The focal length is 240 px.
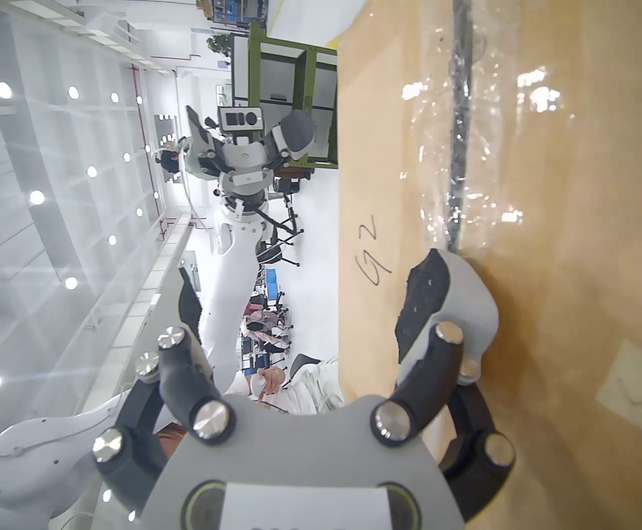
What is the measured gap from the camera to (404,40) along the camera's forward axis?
0.11 m

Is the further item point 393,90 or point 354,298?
point 354,298

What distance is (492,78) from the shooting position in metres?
0.08

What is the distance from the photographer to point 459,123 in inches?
3.53

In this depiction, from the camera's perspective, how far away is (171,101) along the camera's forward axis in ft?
18.57

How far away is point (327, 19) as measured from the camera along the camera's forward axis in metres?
2.12

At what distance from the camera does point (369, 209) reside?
0.16 m

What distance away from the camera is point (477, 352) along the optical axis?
7.3 centimetres

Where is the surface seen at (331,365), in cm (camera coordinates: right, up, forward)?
(7.8, -39.6, 84.3)

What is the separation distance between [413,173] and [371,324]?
0.10 m

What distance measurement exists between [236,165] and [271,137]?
0.06m

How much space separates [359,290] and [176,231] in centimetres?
708.2

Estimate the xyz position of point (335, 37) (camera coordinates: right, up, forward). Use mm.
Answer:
(234, 1893, 1972)

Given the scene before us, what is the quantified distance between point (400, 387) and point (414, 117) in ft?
0.38

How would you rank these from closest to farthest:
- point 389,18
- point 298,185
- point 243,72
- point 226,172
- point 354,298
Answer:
point 389,18, point 354,298, point 226,172, point 243,72, point 298,185

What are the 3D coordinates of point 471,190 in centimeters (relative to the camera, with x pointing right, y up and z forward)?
(6.3, 2.5, 8.8)

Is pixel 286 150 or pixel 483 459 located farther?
pixel 286 150

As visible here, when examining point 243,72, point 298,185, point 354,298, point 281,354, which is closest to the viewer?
point 354,298

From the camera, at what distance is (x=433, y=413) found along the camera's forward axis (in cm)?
5.9

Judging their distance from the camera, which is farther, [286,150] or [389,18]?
[286,150]

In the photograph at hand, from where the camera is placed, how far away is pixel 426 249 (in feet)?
0.37

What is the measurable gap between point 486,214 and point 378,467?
8.7 centimetres

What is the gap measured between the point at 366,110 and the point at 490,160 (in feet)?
0.31
